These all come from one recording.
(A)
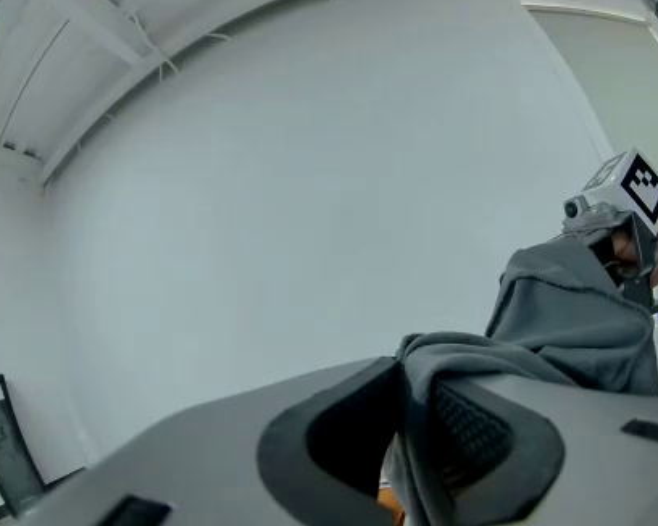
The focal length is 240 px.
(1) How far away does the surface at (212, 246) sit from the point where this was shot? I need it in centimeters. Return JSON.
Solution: {"estimate_cm": 102.5}
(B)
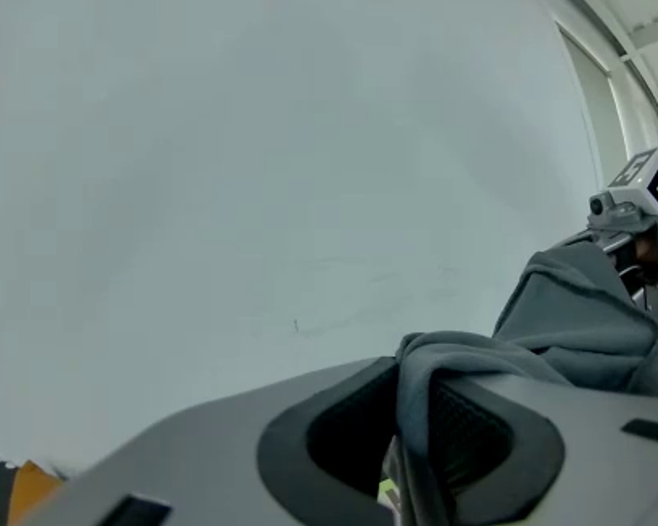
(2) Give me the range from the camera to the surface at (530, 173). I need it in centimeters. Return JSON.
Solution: {"estimate_cm": 45.9}
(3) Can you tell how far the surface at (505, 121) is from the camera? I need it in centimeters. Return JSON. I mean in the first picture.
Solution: {"estimate_cm": 62.8}
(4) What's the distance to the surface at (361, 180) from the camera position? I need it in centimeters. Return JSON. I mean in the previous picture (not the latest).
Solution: {"estimate_cm": 81.3}
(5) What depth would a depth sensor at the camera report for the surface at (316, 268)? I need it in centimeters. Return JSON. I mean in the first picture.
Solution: {"estimate_cm": 86.9}
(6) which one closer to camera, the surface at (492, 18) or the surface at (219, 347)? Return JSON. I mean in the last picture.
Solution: {"estimate": "surface at (219, 347)"}
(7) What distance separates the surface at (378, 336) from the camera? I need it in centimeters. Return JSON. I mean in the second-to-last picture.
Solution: {"estimate_cm": 79.6}
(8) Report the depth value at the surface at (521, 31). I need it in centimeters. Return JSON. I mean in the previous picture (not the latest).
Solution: {"estimate_cm": 55.8}
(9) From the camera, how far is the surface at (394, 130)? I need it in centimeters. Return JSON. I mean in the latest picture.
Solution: {"estimate_cm": 39.7}
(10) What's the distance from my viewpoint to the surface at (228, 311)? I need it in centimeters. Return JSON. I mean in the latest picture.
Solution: {"estimate_cm": 36.7}
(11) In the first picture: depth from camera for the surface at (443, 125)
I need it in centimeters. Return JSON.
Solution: {"estimate_cm": 70.9}
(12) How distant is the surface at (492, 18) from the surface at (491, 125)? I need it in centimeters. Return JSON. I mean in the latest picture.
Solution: {"estimate_cm": 46.8}
